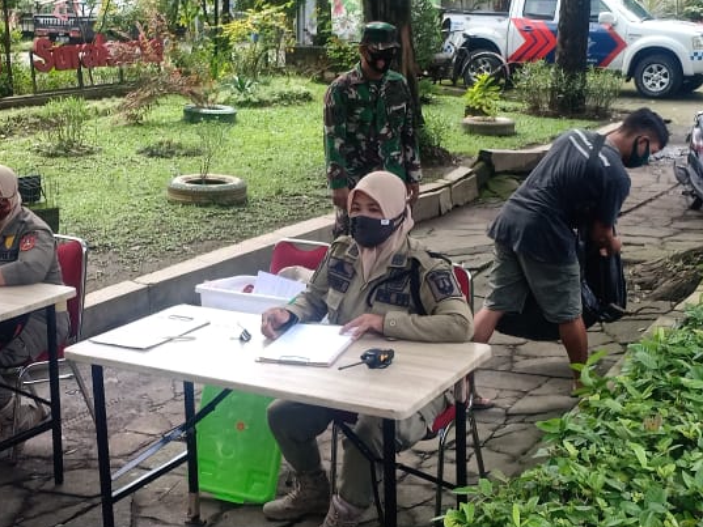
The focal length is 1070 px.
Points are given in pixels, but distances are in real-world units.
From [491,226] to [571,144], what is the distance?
546mm

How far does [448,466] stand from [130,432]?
1.52 m

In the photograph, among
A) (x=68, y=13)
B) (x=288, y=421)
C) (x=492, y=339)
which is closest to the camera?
(x=288, y=421)

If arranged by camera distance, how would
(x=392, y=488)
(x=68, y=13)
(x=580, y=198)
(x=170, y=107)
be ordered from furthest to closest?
1. (x=68, y=13)
2. (x=170, y=107)
3. (x=580, y=198)
4. (x=392, y=488)

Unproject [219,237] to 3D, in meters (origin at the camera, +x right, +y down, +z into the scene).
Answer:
(-0.97, -0.19, 7.76)

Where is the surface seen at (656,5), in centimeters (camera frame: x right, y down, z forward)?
(806, -683, 2843)

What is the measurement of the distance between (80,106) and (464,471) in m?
9.16

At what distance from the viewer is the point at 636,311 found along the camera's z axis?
674 centimetres

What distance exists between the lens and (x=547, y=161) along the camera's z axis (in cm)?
504

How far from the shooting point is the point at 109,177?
32.1ft

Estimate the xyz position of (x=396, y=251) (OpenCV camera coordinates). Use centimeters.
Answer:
(16, -4, 393)

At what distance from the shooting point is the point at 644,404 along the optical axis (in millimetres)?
2758

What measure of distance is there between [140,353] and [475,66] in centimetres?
1586

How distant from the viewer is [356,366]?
346 centimetres

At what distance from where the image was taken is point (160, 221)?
8103mm

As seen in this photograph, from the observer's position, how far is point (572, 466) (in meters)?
2.39

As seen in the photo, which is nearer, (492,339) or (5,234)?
(5,234)

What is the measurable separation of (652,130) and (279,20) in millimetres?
14201

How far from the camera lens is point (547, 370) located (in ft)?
19.1

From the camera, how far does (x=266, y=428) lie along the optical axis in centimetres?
425

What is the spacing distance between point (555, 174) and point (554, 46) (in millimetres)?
14230

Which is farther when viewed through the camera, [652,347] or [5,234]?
[5,234]

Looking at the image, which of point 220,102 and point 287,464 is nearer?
point 287,464
